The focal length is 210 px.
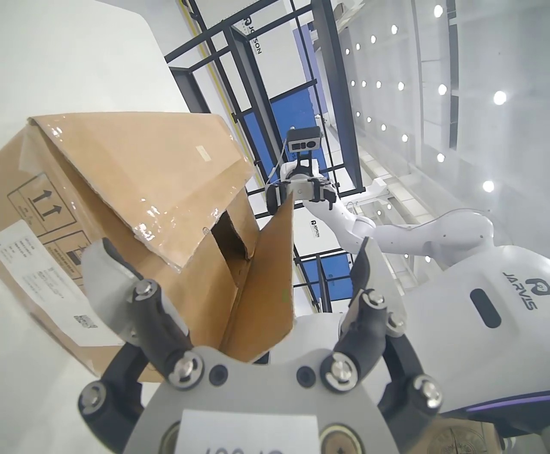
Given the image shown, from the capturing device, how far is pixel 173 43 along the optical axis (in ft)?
5.99

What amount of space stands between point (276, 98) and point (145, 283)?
3069 mm

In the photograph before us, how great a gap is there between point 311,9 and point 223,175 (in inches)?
42.88

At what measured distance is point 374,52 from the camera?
474.9 cm

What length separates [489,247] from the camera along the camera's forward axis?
15.26 inches

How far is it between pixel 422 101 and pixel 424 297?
6.29 meters

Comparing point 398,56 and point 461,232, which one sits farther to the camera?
point 398,56

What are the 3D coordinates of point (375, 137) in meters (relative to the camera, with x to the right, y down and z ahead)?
(3.205, -2.665, 5.762)

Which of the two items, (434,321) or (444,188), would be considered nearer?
(434,321)

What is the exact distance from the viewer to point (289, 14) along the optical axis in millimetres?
863

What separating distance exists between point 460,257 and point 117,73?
2.612 feet

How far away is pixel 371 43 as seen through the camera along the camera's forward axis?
4.67 meters

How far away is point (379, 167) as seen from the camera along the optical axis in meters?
5.78

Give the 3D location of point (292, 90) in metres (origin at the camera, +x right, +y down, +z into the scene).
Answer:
(0.370, -1.753, 2.526)

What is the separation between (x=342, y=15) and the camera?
4.42 meters

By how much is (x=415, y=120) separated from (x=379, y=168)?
1391mm

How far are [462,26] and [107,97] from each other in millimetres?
5924

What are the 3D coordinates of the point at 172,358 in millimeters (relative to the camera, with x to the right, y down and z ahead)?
(-29, 40, 63)

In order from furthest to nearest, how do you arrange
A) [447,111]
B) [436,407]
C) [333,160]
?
[447,111] > [333,160] > [436,407]

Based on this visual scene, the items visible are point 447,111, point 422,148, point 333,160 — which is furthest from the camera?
point 422,148

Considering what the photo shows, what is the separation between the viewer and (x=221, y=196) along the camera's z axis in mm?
233

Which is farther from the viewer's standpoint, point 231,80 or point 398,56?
point 398,56

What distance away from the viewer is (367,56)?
4824mm
